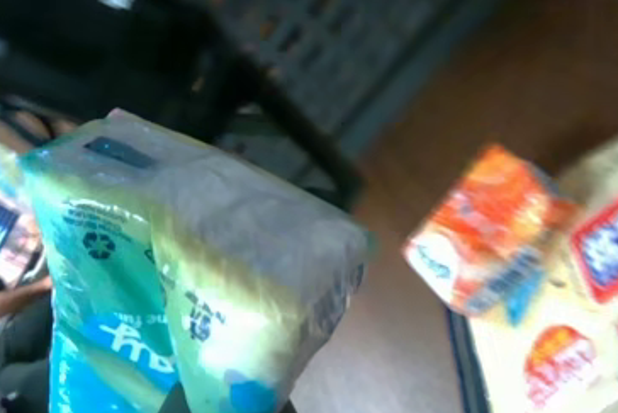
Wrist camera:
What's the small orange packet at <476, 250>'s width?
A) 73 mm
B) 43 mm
A
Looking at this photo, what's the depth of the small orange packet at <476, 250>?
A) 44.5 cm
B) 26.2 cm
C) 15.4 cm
B
